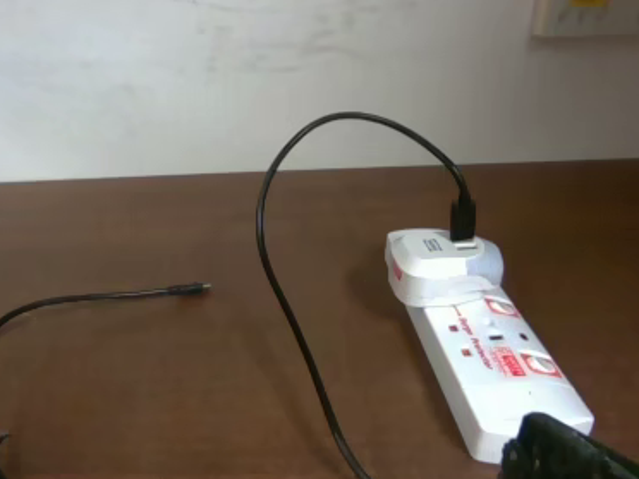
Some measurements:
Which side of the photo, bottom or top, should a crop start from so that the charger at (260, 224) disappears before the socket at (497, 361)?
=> top
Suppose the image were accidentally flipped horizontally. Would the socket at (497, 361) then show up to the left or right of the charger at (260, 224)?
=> left
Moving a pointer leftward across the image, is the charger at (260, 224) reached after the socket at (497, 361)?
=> yes
